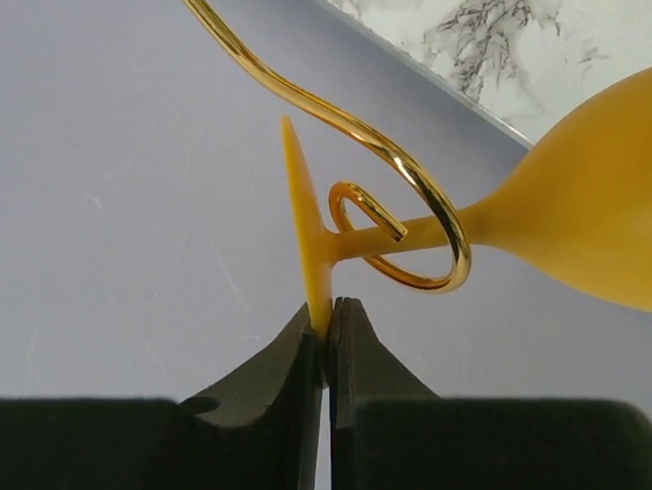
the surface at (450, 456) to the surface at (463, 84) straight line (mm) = 412
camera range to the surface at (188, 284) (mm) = 361
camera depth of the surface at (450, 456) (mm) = 31
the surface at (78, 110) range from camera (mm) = 423
